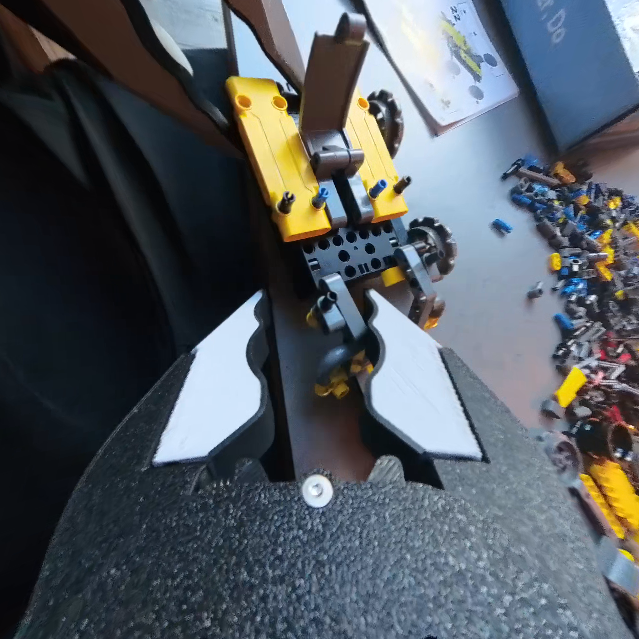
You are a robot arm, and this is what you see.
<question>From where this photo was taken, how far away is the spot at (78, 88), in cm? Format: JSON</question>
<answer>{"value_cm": 20.5}</answer>
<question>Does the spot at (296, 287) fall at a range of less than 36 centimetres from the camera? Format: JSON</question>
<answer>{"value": true}</answer>
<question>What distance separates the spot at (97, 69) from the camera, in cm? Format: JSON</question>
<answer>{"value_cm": 11.3}</answer>
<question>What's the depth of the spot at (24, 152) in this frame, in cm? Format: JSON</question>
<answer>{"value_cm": 15.0}</answer>
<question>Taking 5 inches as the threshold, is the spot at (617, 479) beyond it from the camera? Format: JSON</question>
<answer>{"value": true}</answer>
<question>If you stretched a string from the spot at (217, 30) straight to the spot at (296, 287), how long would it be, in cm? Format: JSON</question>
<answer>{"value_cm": 131.6}</answer>
